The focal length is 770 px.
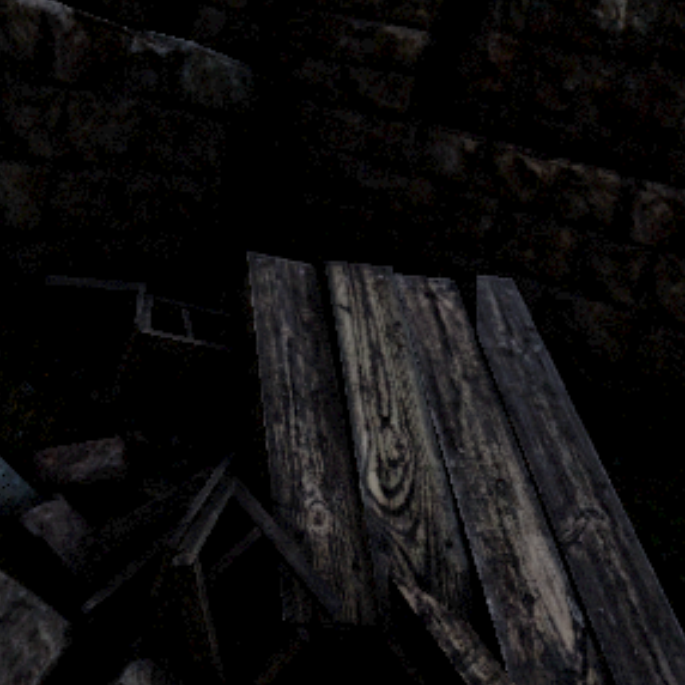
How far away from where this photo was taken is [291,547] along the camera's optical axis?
8.98 ft

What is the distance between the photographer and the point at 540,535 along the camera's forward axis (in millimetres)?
3144

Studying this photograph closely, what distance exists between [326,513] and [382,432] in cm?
44

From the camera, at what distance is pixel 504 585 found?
2.95 metres

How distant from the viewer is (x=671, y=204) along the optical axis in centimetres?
470

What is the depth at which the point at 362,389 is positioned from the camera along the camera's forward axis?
3.40m

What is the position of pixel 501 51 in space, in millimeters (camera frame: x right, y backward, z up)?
(1149, -5172, 2089)

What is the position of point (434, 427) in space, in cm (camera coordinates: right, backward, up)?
(39, -336, -32)

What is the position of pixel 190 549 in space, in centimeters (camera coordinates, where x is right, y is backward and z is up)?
(-43, -233, -56)

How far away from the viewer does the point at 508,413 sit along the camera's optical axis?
349 cm

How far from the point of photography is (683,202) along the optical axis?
467cm

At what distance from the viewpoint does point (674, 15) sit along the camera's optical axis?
185 inches

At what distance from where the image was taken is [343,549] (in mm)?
2917
